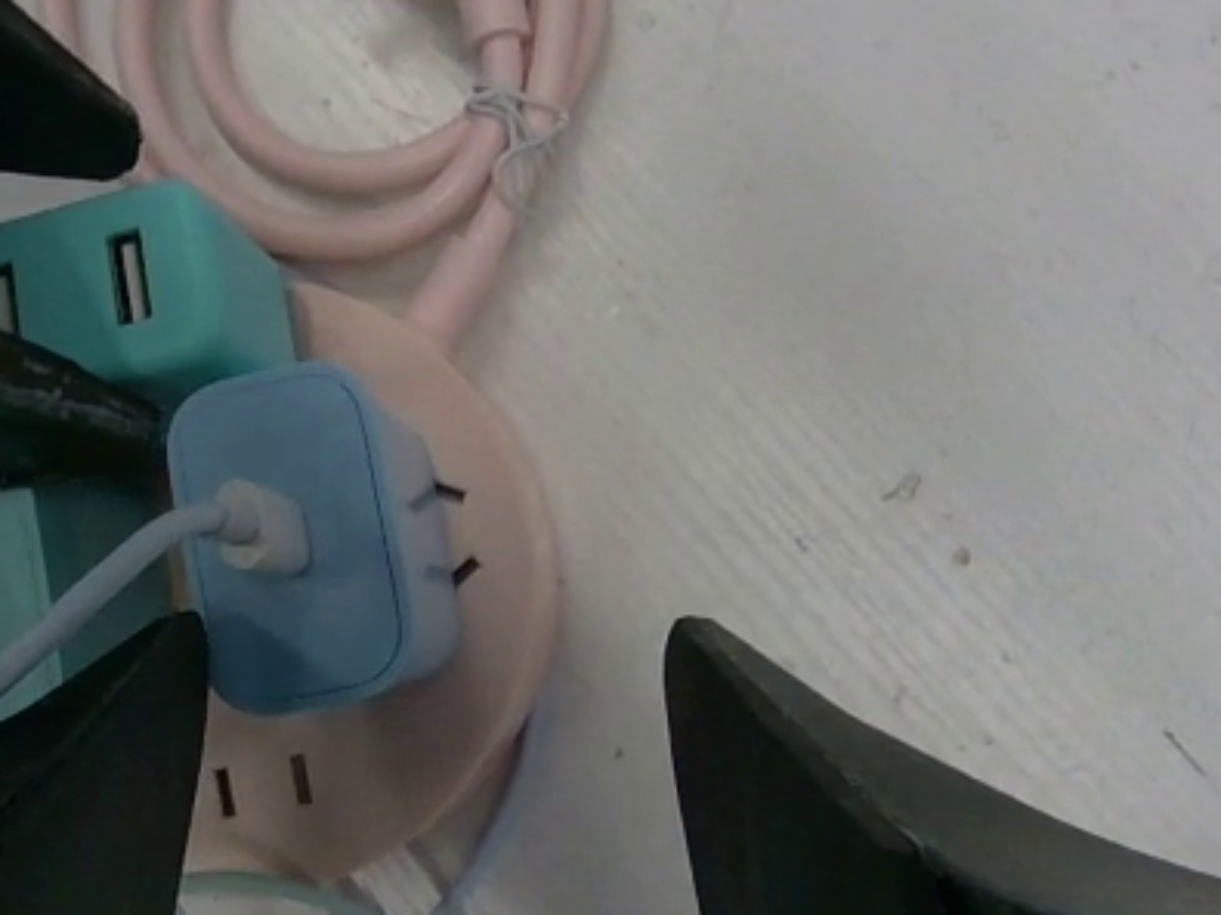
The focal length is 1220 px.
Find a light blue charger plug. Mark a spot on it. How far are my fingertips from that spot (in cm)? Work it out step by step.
Where the fingertips would meet: at (433, 648), depth ≈ 14.9 cm
Light blue charger plug: at (335, 635), depth ≈ 14.8 cm
Ahead = object depth − fingertip depth = 14.8 − 14.9 = -0.1 cm
Right of the fingertips ≈ -1.2 cm
Down from the fingertips ≈ -0.2 cm
Total distance = √(ahead² + right² + down²) = √((-0.1)² + (-1.2)² + (-0.2)²) = 1.2 cm
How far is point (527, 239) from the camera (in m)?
0.224
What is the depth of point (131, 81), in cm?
22.8
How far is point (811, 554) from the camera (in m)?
0.212
